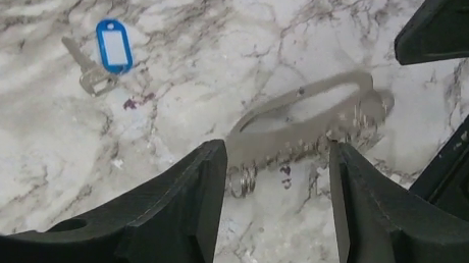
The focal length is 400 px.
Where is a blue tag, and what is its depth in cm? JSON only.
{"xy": [111, 33], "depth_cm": 31.7}
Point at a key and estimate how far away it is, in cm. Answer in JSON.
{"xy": [98, 82], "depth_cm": 29.9}
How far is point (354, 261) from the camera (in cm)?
10.5
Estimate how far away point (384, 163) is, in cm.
39.1
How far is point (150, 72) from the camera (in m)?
0.321
